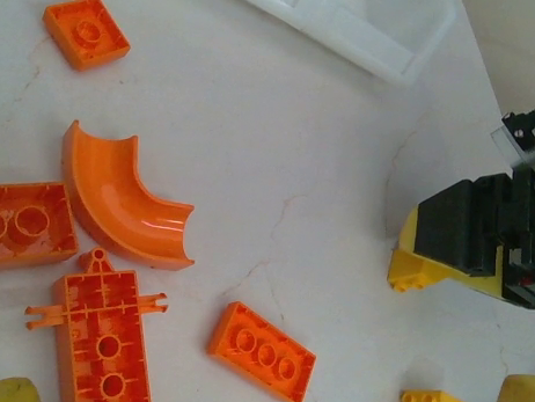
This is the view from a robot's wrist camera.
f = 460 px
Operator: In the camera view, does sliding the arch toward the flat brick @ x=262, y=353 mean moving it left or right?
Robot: right
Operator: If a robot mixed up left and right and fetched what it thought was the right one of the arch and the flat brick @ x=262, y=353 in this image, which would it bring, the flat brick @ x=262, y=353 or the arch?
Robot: the arch
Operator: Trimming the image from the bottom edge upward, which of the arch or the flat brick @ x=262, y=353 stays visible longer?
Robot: the arch
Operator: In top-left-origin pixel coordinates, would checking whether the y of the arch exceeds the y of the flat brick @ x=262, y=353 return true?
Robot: no
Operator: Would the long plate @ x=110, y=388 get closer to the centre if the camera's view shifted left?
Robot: yes
